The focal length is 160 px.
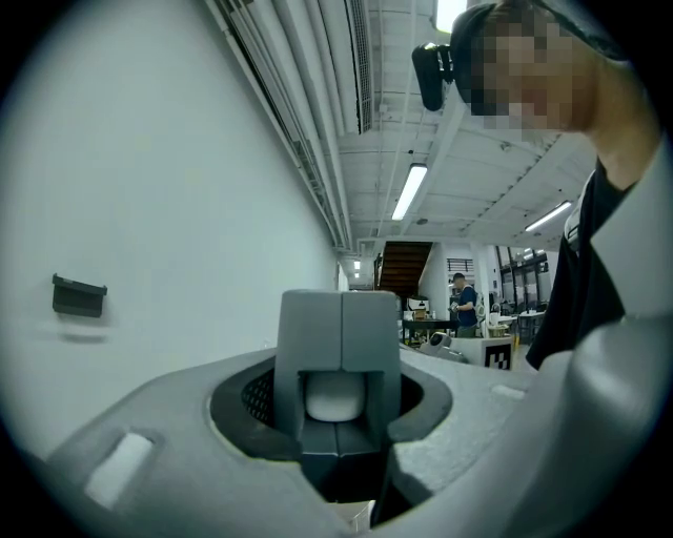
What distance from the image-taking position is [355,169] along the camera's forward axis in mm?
1990

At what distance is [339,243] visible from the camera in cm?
381.9

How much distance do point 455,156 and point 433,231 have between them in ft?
7.522

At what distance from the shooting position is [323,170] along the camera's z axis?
5.207 ft

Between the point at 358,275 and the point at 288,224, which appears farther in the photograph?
the point at 358,275

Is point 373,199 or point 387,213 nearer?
point 373,199

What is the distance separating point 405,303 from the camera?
4.227 meters

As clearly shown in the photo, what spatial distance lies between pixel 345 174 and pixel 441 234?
9.578 feet

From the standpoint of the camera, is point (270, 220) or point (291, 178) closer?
point (270, 220)

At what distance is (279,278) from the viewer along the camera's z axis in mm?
1449

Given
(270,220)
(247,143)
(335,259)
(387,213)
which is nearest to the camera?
(247,143)

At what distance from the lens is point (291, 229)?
1722 millimetres

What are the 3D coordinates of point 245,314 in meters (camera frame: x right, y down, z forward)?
(-0.579, 0.328, 0.976)

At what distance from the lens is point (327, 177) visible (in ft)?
5.561

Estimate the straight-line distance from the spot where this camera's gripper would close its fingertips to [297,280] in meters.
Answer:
1.812

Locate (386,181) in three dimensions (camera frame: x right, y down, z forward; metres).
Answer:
(0.824, -1.274, 2.132)

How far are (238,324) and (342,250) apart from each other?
3383mm

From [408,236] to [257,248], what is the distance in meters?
3.411

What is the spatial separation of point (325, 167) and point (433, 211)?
7.835 feet

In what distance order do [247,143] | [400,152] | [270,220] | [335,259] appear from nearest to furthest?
[247,143] < [270,220] < [400,152] < [335,259]

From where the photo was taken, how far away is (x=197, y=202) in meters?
0.602

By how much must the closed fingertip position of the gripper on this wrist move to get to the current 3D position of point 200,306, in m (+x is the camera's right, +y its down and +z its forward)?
(-0.648, 0.143, 0.528)

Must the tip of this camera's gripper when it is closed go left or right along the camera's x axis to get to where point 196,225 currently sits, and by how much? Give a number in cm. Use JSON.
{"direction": "left", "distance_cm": 65.2}

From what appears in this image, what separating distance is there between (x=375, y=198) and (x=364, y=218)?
70.9cm

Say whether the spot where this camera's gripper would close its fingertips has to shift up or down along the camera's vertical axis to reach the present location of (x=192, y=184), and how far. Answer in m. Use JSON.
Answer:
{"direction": "up", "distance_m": 0.444}

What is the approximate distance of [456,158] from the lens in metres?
1.482

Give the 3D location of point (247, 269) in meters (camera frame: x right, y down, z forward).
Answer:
(-0.571, 0.021, 1.015)
